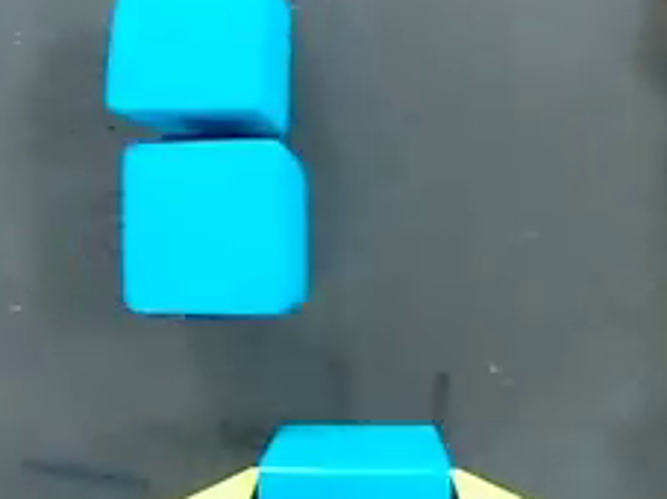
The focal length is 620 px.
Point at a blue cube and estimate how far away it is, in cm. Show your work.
Position in the image: (213, 204)
Opposite edges: (214, 142), (214, 315)
Size in the image = 315 - 142 = 173 px
Actual size ≈ 3.0 cm
Depth = focal length * actual size / size in the image = 620 * 3.0 / 173 = 10.8 cm
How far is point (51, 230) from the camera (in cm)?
13.7
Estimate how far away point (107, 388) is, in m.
0.136
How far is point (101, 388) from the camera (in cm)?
13.6
